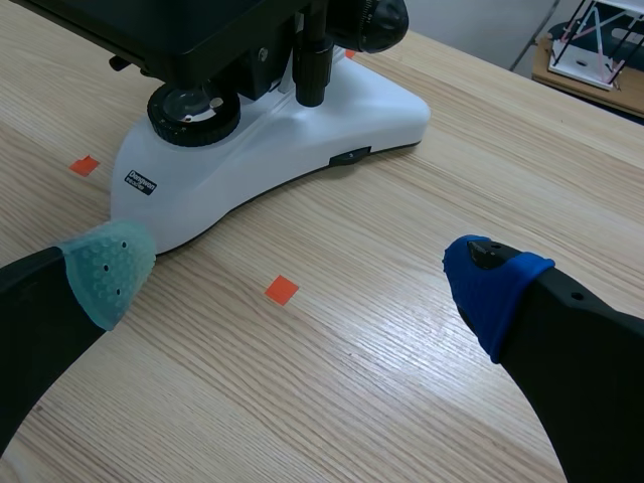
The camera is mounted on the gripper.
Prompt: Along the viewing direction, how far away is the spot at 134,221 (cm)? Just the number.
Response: 27.5

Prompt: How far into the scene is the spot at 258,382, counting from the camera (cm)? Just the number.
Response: 26.9

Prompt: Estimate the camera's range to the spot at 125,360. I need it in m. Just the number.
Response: 0.268

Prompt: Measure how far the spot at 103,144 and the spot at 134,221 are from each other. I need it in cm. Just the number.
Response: 13.9

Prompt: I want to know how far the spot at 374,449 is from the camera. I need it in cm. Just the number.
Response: 25.4

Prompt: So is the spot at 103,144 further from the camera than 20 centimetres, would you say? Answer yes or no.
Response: Yes.

